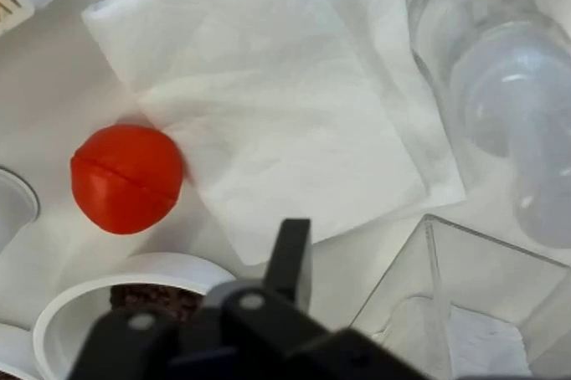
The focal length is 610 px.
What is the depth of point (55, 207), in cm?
38.4
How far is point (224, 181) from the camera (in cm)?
35.8
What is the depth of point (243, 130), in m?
0.34
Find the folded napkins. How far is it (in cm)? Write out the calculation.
Pixel: (270, 84)
Edge pixels: (158, 127), (406, 49)
Size in the image = √((406 - 158)² + (127 - 49)²) = 260 px
Real size ≈ 14.3 cm
Depth = focal length × real size / size in the image = 610 × 14.3 / 260 = 33.5 cm
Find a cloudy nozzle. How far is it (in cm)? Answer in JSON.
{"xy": [563, 195], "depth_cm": 17.3}
